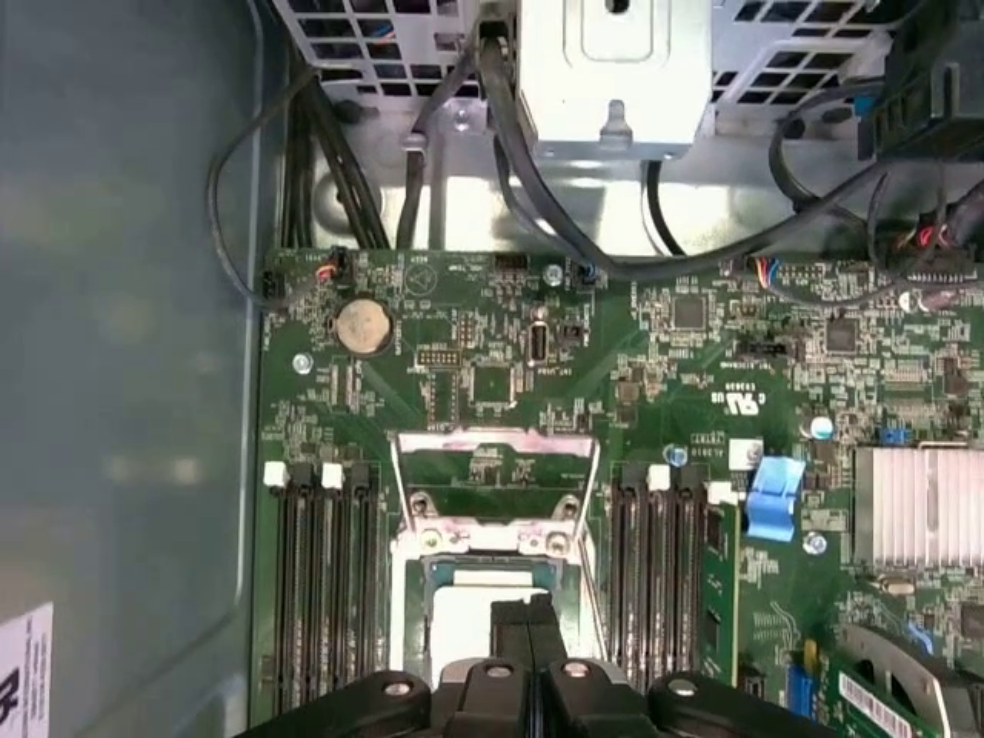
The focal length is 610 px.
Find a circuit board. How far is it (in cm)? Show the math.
Location: (494, 391)
Edge pixels: (257, 488), (855, 488)
Size in pixels = 855 - 257 = 598 px
Physical size ~ 22.5 cm
Depth = focal length * physical size / size in pixels = 610 * 22.5 / 598 = 23.0 cm
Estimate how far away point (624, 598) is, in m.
0.224
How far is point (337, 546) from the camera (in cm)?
22.6
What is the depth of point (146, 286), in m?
0.159
